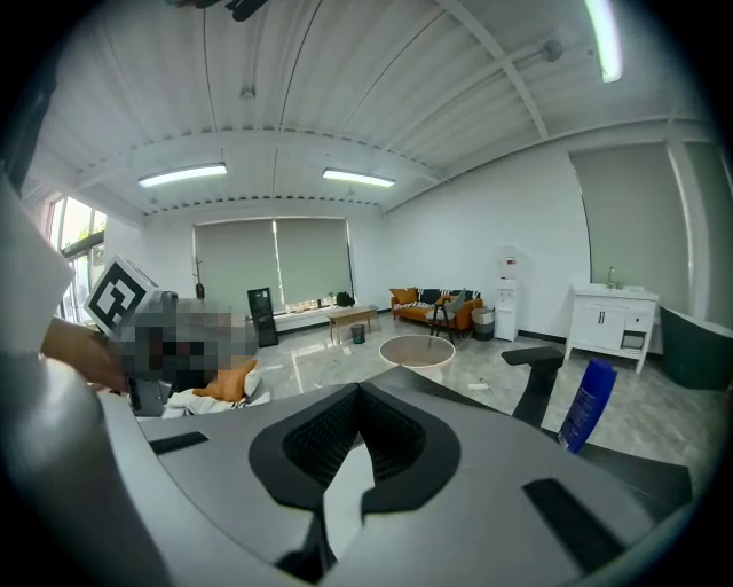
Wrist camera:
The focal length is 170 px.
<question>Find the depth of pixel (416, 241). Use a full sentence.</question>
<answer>Pixel (416, 241) sits 3.48 m from the camera.</answer>
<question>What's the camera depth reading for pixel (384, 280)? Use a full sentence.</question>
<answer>Pixel (384, 280) lies at roughly 4.37 m from the camera.</answer>
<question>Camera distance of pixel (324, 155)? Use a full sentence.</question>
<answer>Looking through the camera, pixel (324, 155) is about 1.92 m away.</answer>
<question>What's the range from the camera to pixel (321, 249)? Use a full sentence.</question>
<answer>The estimated depth of pixel (321, 249) from the camera is 3.70 m.</answer>
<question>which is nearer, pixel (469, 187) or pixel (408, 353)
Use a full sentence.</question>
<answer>Weighing pixel (469, 187) against pixel (408, 353) for camera distance, the nearer is pixel (408, 353).</answer>
